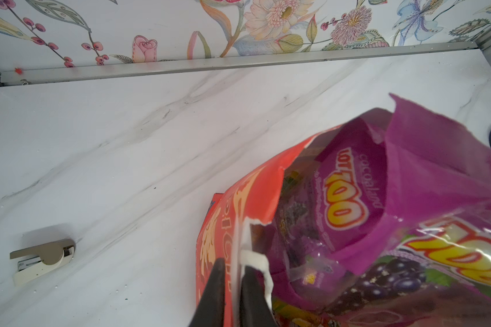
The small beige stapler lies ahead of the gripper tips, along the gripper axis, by 4 inches.
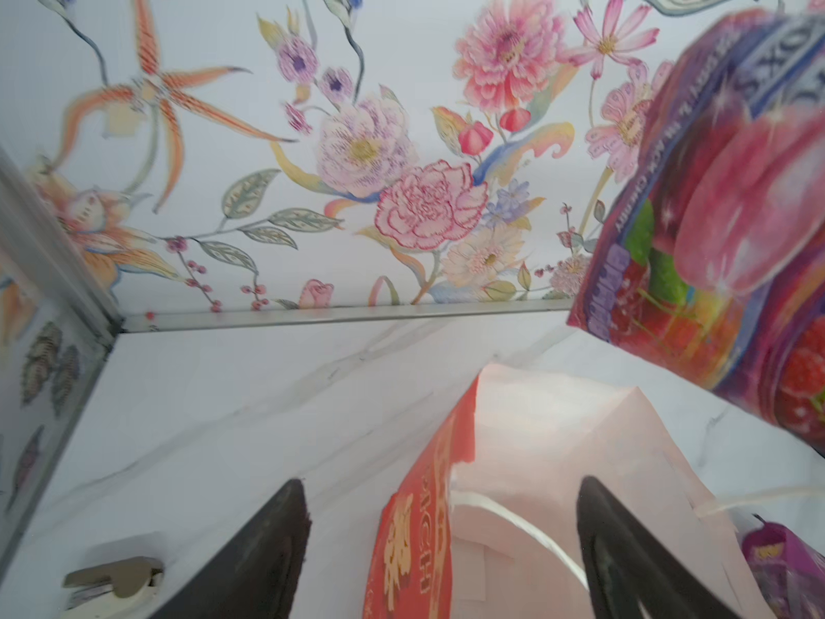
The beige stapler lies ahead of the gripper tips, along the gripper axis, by 4 inches.
